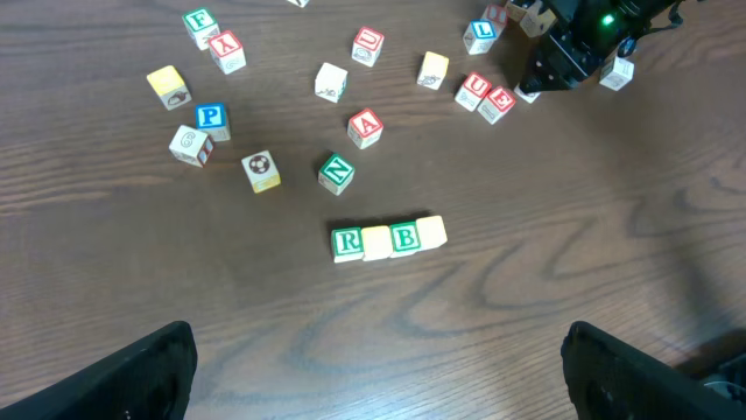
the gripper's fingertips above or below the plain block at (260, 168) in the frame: below
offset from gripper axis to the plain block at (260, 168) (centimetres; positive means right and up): [-12.2, -6.4]
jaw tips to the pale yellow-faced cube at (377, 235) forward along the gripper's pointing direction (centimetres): 27.5
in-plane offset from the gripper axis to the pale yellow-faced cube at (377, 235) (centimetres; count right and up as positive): [0.1, -12.6]
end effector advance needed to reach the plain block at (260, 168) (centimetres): 30.7
